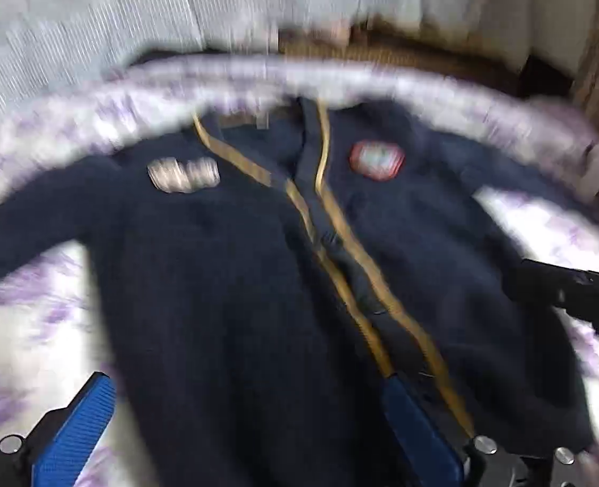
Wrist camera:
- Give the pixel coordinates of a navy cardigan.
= (232,281)
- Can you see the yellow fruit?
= No
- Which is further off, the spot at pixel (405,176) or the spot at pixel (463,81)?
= spot at pixel (463,81)
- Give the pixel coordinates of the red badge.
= (376,159)
